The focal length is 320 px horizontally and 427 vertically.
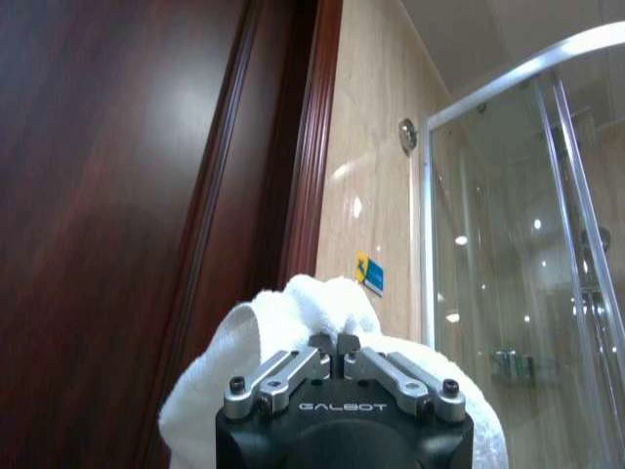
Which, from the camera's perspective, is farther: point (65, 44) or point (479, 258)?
point (479, 258)

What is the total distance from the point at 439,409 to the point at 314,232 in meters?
0.590

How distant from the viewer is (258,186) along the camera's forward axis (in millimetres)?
747

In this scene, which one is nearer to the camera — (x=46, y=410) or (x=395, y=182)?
(x=46, y=410)

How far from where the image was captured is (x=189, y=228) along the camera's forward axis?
2.007ft

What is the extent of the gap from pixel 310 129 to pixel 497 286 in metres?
0.652

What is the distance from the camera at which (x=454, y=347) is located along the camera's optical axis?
94.9cm

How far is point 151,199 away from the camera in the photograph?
570 mm

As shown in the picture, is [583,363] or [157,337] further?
[583,363]

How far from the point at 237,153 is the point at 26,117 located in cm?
35.9

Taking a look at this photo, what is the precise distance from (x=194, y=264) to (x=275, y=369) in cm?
51.2

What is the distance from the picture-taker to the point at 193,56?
68.8 cm

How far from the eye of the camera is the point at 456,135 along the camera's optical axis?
4.206 feet

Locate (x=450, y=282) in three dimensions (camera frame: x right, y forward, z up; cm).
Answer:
(42.7, 103.6, -11.4)

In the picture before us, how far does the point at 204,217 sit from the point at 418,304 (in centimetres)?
68.7

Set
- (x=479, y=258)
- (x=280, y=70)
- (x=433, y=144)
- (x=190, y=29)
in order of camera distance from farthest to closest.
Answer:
(x=433, y=144), (x=479, y=258), (x=280, y=70), (x=190, y=29)

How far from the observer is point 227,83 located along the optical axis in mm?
737

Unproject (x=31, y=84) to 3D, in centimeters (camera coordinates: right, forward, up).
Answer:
(-43.8, 47.6, 17.2)

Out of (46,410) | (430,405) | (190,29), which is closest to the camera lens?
(430,405)

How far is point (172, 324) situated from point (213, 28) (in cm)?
51.2

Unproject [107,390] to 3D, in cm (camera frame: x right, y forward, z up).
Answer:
(-32.1, 47.4, -17.5)

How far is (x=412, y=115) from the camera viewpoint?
125.8cm

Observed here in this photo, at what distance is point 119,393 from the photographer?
483mm
